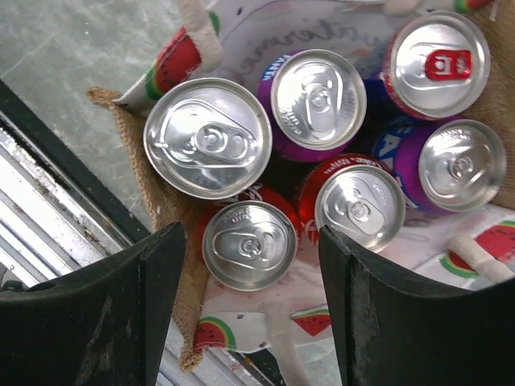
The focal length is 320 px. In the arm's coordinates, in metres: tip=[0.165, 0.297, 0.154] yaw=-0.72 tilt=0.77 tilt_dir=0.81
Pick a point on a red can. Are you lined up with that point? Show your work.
Red can: at (249, 245)
Going straight down, the gripper lands at: (255, 215)
Offset right in the picture ≈ -0.003 m
Offset up in the picture ≈ -0.018 m
Picture right, in the arm's axes = (cos(yaw), sin(yaw)) = (cos(-0.72), sin(-0.72)) = (0.752, -0.659)
Picture up, in the arm's axes = (-sin(yaw), cos(yaw)) = (0.659, 0.752)
Move = offset right · picture right + offset up · picture up = -0.003 · (0.752, -0.659) + (-0.018) · (0.659, 0.752) = (-0.014, -0.012) m
New position = tip + move = (0.165, 0.297) + (-0.014, -0.012) = (0.151, 0.285) m
Distance to move = √((-0.014)² + (-0.012)²) = 0.018 m
Lined up (within 0.02 m)? 0.018 < 0.02, so yes
